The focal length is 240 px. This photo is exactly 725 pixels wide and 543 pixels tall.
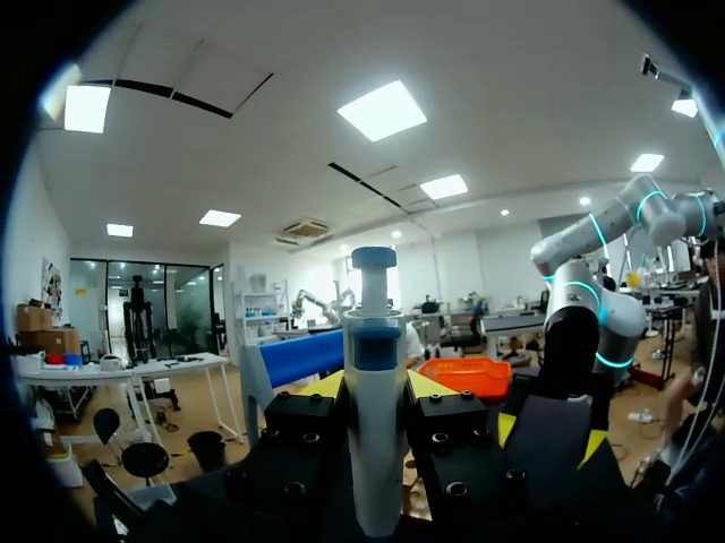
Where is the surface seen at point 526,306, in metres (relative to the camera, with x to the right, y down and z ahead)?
(2.528, 0.376, 3.430)

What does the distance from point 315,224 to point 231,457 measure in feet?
12.647

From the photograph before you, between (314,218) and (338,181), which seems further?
(314,218)

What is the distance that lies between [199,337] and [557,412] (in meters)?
6.328

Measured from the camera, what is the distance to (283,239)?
476.9 cm

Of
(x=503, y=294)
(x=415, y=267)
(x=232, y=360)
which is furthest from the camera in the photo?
(x=415, y=267)

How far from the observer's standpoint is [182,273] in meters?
4.382

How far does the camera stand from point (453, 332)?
3274mm

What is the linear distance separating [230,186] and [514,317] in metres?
3.619

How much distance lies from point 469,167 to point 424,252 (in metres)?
3.138

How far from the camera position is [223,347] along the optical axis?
16.684 feet

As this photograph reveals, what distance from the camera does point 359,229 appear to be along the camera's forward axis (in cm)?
472.5

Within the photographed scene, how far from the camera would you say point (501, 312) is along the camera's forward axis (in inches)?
129.73

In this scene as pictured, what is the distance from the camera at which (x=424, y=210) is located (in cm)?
410.9

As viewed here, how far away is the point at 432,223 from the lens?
4.580 m

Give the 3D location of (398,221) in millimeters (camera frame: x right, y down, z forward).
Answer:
(444, -1156, 4349)

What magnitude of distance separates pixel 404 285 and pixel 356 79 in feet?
16.366

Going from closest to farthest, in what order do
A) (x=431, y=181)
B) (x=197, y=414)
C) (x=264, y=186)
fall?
1. (x=197, y=414)
2. (x=264, y=186)
3. (x=431, y=181)

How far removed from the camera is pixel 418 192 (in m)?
3.400

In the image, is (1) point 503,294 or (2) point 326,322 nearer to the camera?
(2) point 326,322

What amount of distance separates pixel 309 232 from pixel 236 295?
200.2cm

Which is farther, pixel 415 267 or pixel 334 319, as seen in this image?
pixel 415 267

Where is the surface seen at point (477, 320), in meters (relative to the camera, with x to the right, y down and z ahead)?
(1.403, 0.508, 3.040)
